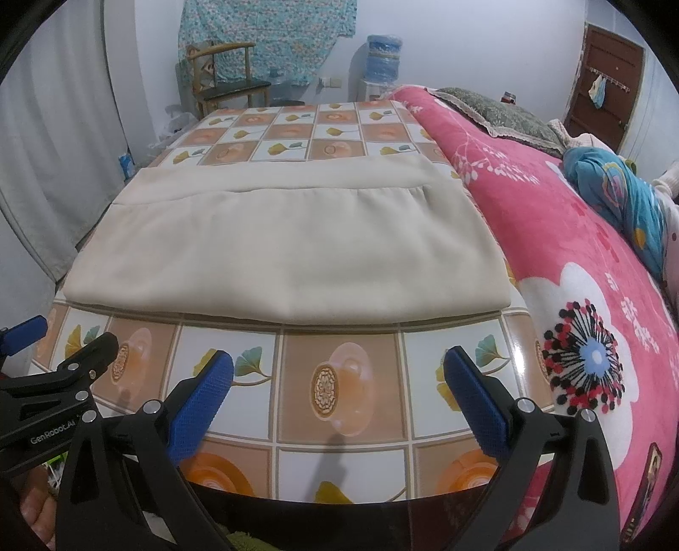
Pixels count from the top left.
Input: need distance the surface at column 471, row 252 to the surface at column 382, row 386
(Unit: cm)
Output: 15.4 cm
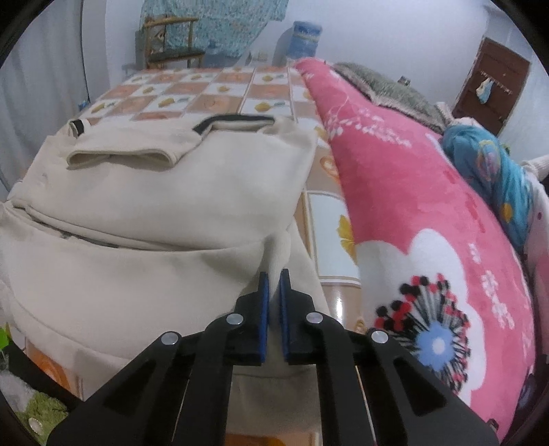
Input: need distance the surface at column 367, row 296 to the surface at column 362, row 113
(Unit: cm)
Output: 36.3 cm
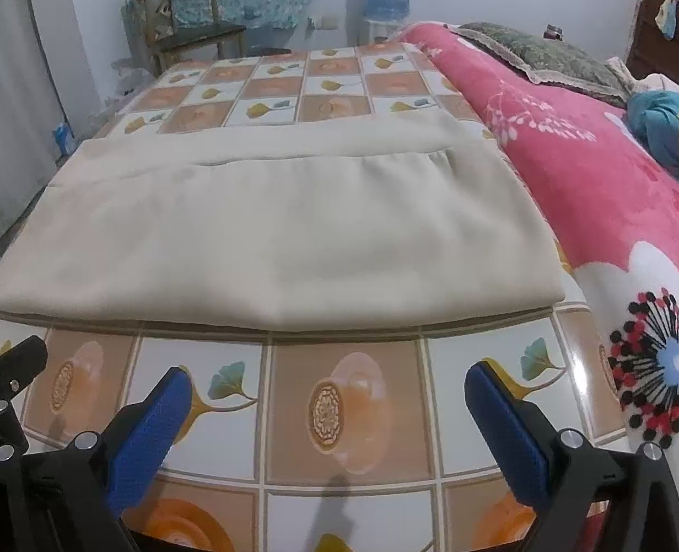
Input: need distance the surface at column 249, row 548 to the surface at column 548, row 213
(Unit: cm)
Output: 36.3 cm
